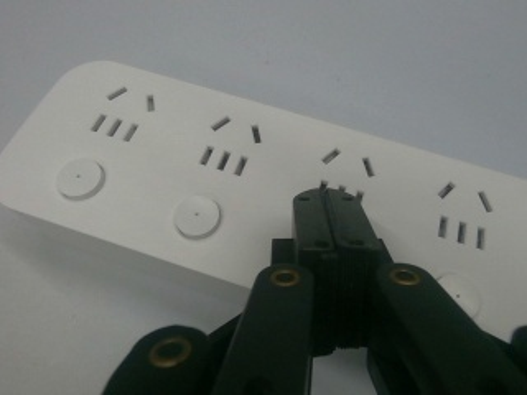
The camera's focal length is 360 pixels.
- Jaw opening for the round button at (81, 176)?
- About 1.4 cm
